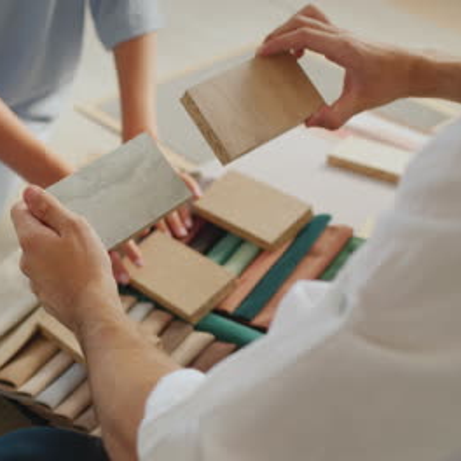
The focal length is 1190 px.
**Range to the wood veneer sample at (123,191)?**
That's 1186 millimeters.

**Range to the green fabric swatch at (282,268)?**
That's 1359 millimeters.

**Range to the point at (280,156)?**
That's 1563 millimeters.

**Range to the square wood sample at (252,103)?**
That's 1130 millimeters.

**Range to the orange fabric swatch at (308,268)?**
That's 1358 millimeters.

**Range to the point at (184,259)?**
That's 1361 millimeters.

